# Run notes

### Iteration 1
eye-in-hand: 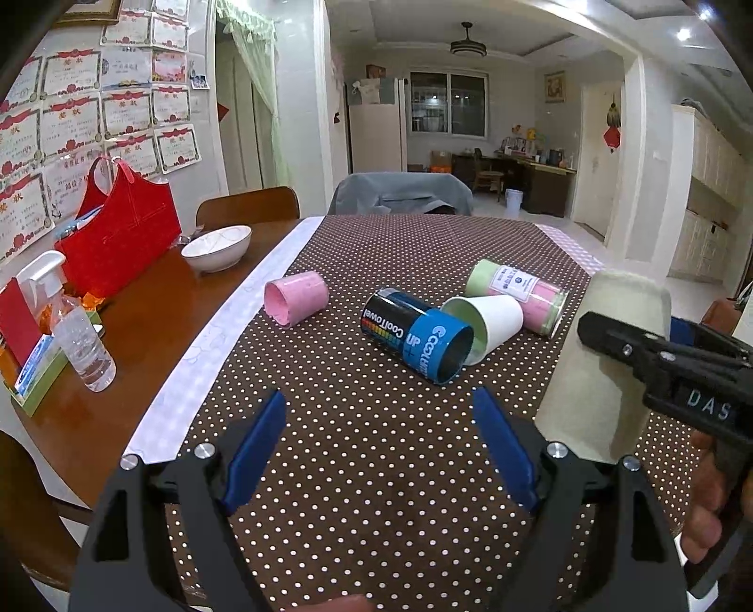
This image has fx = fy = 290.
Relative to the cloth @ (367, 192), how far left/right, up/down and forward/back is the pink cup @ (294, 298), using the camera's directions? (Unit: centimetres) left: 6.3; down: 41.8; back: 61.5

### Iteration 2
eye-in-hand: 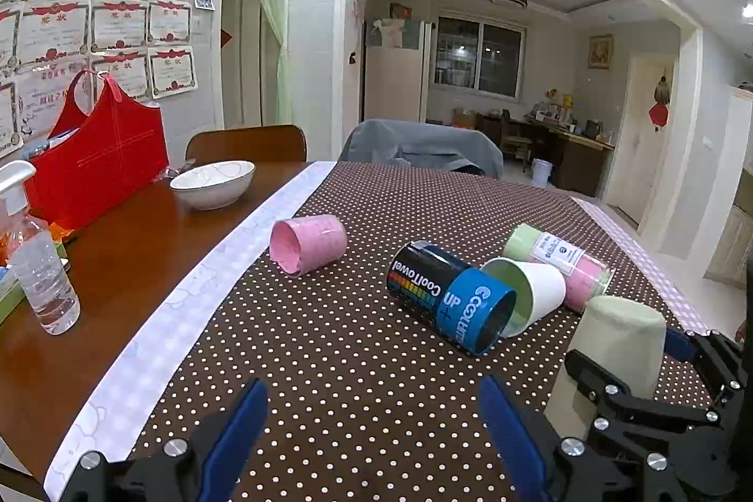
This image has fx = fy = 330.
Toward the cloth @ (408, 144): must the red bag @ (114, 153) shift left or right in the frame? right

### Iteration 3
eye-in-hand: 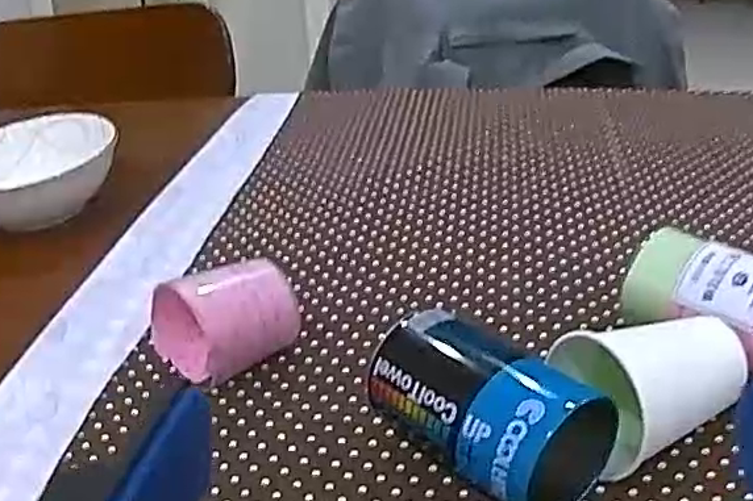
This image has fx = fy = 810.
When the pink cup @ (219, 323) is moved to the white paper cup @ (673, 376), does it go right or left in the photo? right
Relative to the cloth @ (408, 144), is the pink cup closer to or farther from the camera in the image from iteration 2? closer
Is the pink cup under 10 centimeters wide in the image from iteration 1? yes
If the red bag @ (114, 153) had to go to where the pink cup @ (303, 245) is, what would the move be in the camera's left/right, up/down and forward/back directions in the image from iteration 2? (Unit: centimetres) right: 54.0; down: 28.4; back: 20.5
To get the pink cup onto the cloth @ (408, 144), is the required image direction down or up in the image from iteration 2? up
